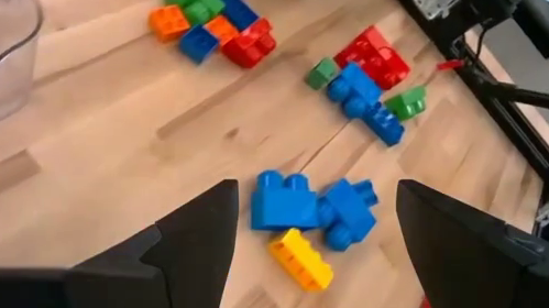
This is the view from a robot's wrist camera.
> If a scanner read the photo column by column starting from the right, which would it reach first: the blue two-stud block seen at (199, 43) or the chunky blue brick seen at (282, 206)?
the chunky blue brick
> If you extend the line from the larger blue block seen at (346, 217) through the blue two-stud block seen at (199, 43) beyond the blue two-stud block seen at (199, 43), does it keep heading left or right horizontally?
left
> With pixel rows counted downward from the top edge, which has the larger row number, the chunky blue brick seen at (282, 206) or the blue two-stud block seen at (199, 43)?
the chunky blue brick
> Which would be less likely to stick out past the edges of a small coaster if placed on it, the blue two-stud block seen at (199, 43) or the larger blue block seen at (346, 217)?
the blue two-stud block
